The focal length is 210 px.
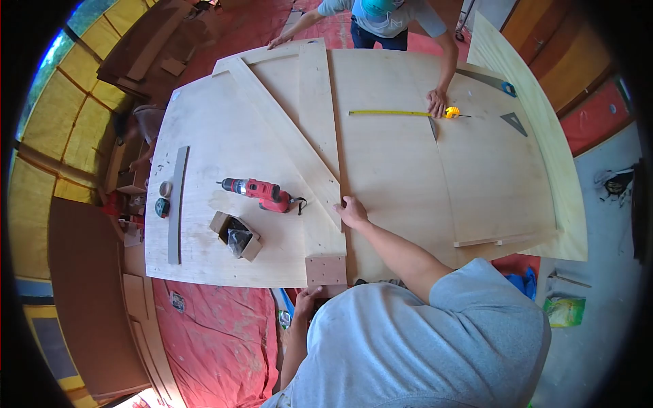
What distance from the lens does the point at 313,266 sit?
2.390ft

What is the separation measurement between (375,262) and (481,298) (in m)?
0.551

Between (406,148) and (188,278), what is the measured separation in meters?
1.132

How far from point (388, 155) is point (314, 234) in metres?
0.437

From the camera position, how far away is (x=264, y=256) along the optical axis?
77.9cm

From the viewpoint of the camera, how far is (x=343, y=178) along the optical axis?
2.634 feet

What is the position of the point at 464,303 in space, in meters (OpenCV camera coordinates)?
(0.192, 0.130, 0.228)

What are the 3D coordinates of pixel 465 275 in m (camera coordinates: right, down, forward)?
(0.233, 0.108, 0.286)

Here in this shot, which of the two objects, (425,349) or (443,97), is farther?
(443,97)

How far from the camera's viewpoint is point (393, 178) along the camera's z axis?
80.6 centimetres

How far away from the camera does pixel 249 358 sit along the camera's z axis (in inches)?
53.96

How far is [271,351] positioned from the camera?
1.377m

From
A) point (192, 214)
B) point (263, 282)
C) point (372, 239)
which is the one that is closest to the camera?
point (372, 239)

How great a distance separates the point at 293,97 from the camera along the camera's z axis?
34.48 inches

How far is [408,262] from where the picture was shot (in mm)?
444

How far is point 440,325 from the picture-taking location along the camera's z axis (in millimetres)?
213

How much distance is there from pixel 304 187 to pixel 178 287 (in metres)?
1.746

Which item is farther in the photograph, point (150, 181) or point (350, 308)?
point (150, 181)

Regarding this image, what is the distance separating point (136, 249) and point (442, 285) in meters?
2.638

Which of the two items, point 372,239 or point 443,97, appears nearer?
point 372,239

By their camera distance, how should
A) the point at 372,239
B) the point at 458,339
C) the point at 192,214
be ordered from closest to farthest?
the point at 458,339 < the point at 372,239 < the point at 192,214

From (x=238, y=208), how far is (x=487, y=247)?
1092 mm

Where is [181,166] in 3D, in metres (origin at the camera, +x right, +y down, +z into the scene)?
(-0.739, -0.227, 0.853)
